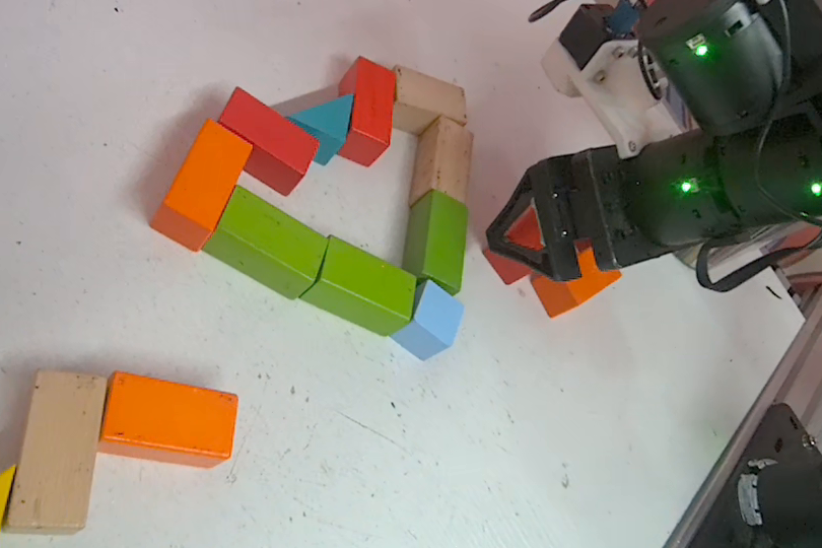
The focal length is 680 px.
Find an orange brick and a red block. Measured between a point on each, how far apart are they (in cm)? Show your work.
Orange brick: at (213, 166), depth ≈ 37.3 cm
Red block: at (281, 141), depth ≈ 40.2 cm
Offset across the image ≈ 3.8 cm
Depth offset = 40.2 - 37.3 = 2.9 cm
Total distance = √(offset across the image² + depth offset²) = √(3.8² + 2.9²) = 4.8 cm
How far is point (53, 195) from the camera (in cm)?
35.4
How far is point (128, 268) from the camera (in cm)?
35.8
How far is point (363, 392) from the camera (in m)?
0.398
